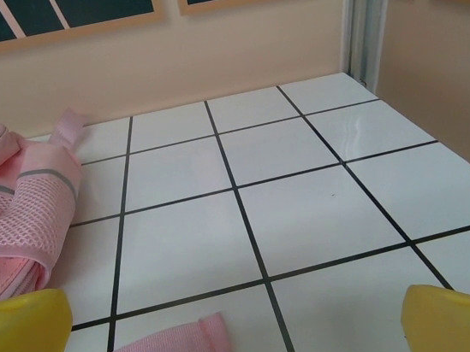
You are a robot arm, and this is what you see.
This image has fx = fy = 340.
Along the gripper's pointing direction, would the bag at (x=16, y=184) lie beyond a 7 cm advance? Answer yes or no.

Yes.

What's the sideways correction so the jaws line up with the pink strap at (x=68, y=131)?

That's 20.8 cm left.

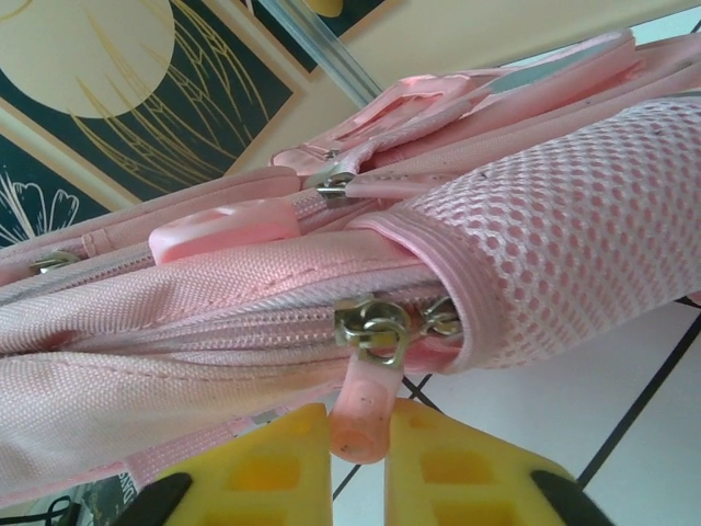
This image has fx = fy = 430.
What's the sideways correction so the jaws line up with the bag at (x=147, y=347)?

That's 4.8 cm left.

